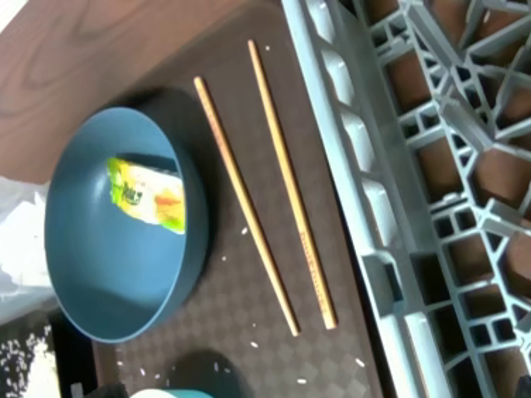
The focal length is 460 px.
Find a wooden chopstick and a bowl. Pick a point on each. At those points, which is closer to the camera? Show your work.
Wooden chopstick: pixel (239, 188), depth ~ 37.1 cm
Bowl: pixel (123, 263), depth ~ 45.2 cm
Compare the depths: 37.1 < 45.2
Closer: wooden chopstick
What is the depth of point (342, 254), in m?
0.32
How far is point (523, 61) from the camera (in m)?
0.25
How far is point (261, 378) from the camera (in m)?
0.36
